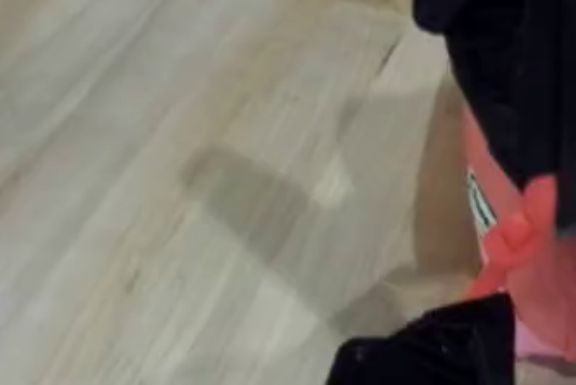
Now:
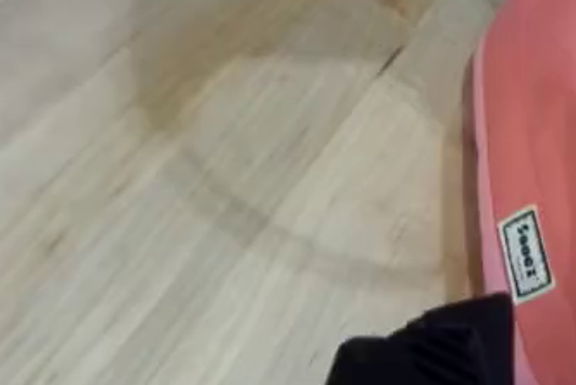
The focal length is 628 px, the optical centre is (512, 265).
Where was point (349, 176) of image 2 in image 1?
[358, 172]
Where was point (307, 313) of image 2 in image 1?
[332, 299]
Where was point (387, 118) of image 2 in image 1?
[389, 110]
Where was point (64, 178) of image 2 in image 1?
[134, 229]
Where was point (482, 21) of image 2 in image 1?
out of view
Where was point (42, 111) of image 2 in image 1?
[113, 181]
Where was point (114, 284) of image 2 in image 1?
[177, 304]
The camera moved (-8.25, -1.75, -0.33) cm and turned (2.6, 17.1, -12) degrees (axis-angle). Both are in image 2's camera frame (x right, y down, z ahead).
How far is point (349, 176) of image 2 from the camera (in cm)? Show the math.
Same point in image 1: (358, 172)
Lens distortion: small
With the camera's turn undone = (358, 172) rotated by (-2.6, -17.1, 12) degrees = (164, 137)
Disparity in x = 164 − 349 = -185 px
Pixels from centre = 164 − 512 = -348 px
Depth = (focal length × move right − pixels from centre × move ahead) ÷ disparity = (628 × (-8.25) − (-348) × (-0.33)) ÷ (-185) = (-5181 − 114.84) ÷ (-185) = -5295.84 ÷ (-185) = 28.6 cm
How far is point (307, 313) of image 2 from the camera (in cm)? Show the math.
Same point in image 1: (332, 299)
Lens distortion: small
With the camera's turn undone = (332, 299) rotated by (-2.6, -17.1, 12) degrees = (96, 269)
Disparity in x = 96 − 307 = -211 px
Pixels from centre = 96 − 512 = -416 px
Depth = (focal length × move right − pixels from centre × move ahead) ÷ disparity = (628 × (-8.25) − (-416) × (-0.33)) ÷ (-211) = (-5181 − 137.28) ÷ (-211) = -5318.28 ÷ (-211) = 25.2 cm
